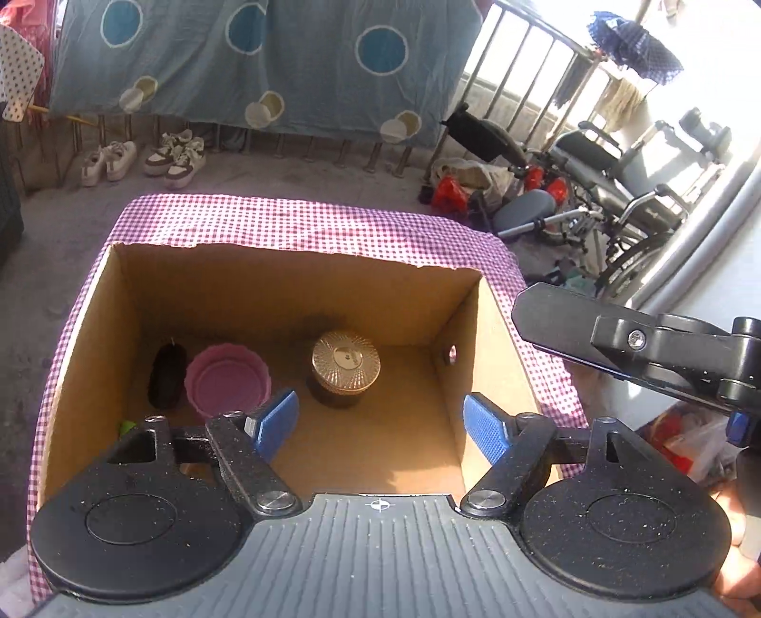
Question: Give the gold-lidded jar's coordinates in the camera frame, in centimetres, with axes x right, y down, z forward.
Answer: (-3.0, 3.7, 28.3)

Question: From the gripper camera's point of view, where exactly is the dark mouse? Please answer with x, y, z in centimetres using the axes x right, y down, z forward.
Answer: (-17.8, 4.3, 26.1)

